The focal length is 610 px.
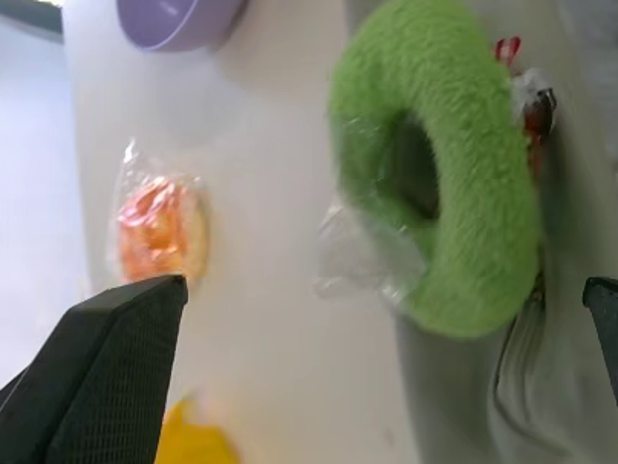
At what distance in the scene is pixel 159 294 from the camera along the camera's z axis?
92 mm

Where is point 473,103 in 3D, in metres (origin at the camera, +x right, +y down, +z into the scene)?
(0.033, -0.026, 0.120)

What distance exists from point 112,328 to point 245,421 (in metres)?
0.396

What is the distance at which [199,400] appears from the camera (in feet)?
1.608

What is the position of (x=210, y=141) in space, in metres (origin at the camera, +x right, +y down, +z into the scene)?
(-0.079, -0.072, 0.490)

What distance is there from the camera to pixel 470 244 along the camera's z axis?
0.400 feet

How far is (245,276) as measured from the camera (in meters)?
0.454

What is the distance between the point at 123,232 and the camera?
507 mm

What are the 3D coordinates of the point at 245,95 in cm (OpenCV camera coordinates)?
(-4.8, -10.2, 46.2)

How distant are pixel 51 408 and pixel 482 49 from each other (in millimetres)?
105

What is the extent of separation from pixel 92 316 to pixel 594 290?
0.262 ft

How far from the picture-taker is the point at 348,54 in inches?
5.64

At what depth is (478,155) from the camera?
11.9 cm

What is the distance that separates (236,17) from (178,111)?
99mm

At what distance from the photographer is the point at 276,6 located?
1.445ft

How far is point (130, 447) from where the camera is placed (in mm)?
76
